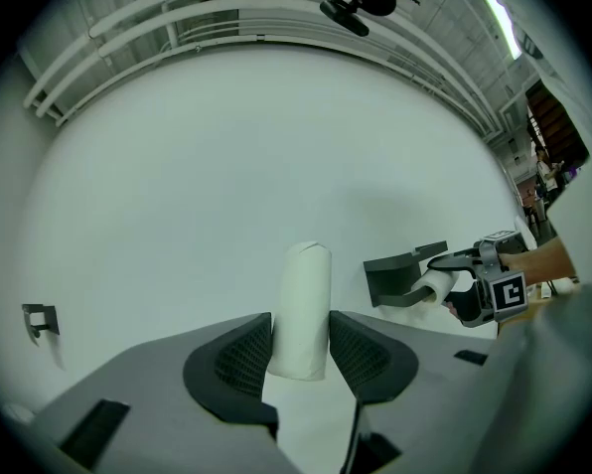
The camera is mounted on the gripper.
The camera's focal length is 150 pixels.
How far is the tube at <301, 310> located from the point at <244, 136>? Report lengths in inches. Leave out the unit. 17
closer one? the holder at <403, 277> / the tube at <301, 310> tube
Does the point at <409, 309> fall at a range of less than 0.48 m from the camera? yes
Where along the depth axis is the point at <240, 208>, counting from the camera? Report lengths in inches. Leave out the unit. 12
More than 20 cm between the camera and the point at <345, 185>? yes
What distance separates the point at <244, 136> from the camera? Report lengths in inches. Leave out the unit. 14
